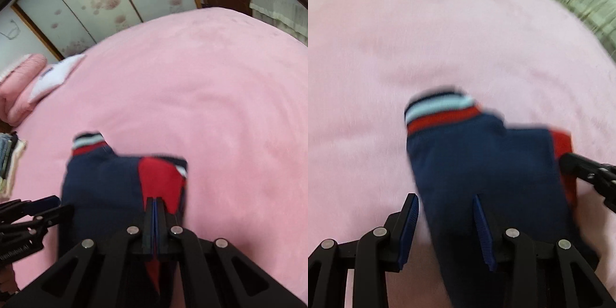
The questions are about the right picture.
<question>How far is the navy-and-red garment at (488, 178) from me, looking through this camera?</question>
<answer>~13.3 centimeters</answer>
<question>Estimate how far from the lens the point at (422, 53) is.</question>
<answer>~19.8 centimeters</answer>
<question>I'd like the distance from the camera to the point at (530, 31).</question>
<answer>~27.4 centimeters</answer>
